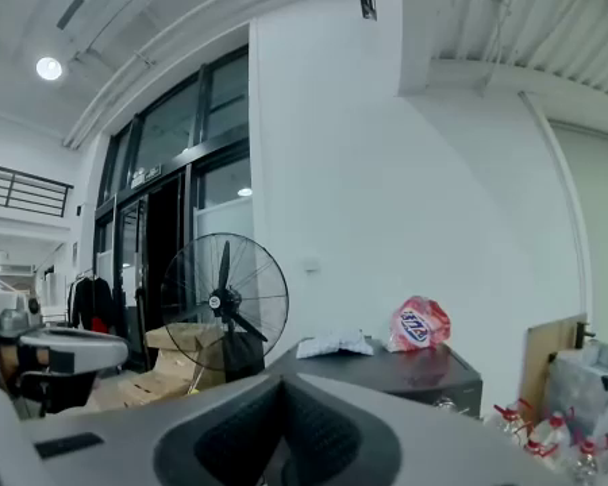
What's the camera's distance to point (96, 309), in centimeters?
180.3 centimeters

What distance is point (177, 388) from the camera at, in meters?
0.981 meters

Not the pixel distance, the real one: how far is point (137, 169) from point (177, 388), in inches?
134.5 inches

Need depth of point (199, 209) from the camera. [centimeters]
210.0 centimeters

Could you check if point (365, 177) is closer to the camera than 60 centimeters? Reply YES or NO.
NO

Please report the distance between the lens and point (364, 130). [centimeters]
136.1 centimeters

